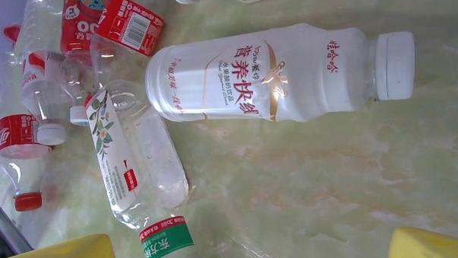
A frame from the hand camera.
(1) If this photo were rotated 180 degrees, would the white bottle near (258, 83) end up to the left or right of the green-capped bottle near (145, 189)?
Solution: left
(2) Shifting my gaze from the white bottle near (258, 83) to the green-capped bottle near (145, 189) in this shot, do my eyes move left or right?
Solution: left
